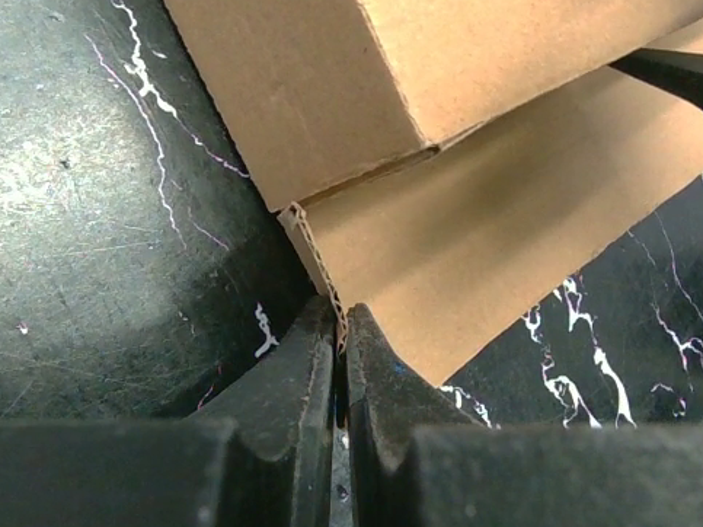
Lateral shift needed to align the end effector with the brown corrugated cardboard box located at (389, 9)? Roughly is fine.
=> Right 0.01 meters.
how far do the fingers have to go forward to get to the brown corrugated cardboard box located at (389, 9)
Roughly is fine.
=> 0.02 meters.
